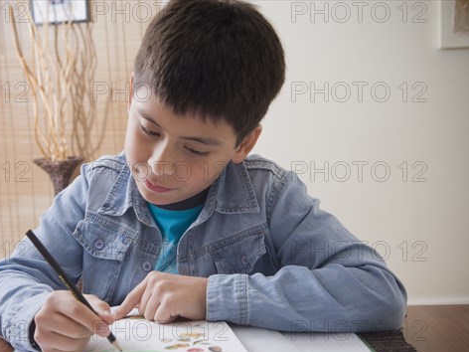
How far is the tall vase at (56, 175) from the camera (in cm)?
227.0
